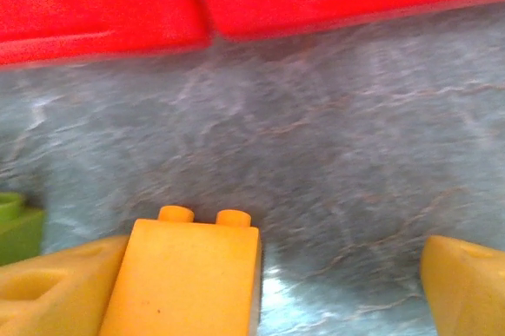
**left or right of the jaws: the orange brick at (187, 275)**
Left

